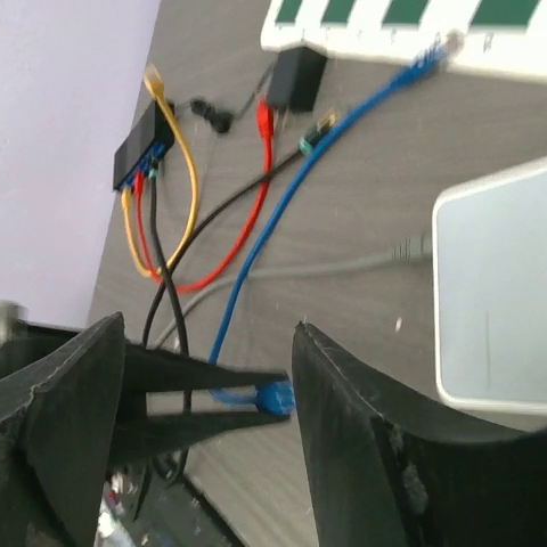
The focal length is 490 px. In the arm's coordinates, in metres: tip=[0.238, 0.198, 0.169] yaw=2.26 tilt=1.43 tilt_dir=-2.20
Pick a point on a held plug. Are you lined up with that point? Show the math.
Held plug: at (276, 397)
Going straight down, the gripper lands at: (480, 377)
Error right in the picture ≈ -0.050 m
Error up in the picture ≈ -0.008 m
Picture right, in the arm's axes = (cos(yaw), sin(yaw)) = (cos(2.26), sin(2.26)) = (-0.636, 0.772)
Picture up, in the arm's axes = (-sin(yaw), cos(yaw)) = (-0.772, -0.636)
Move = error right × picture right + error up × picture up = -0.050 × (-0.636, 0.772) + (-0.008) × (-0.772, -0.636) = (0.038, -0.034) m
New position = tip + move = (0.238, 0.198) + (0.038, -0.034) = (0.276, 0.164) m
Distance to move = √(0.038² + (-0.034)²) = 0.051 m
Lined up (within 0.02 m)? 0.051 ≥ 0.02, so no
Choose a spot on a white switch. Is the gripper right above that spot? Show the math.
White switch: at (530, 286)
Going straight down, the gripper lands at: (480, 377)
Error right in the picture ≈ 0.030 m
Error up in the picture ≈ 0.033 m
Picture right, in the arm's axes = (cos(yaw), sin(yaw)) = (cos(2.26), sin(2.26)) = (-0.636, 0.772)
Picture up, in the arm's axes = (-sin(yaw), cos(yaw)) = (-0.772, -0.636)
Move = error right × picture right + error up × picture up = 0.030 × (-0.636, 0.772) + 0.033 × (-0.772, -0.636) = (-0.045, 0.002) m
New position = tip + move = (0.238, 0.198) + (-0.045, 0.002) = (0.193, 0.200) m
Distance to move = √((-0.045)² + 0.002²) = 0.045 m
Lined up (within 0.02 m)? 0.045 ≥ 0.02, so no
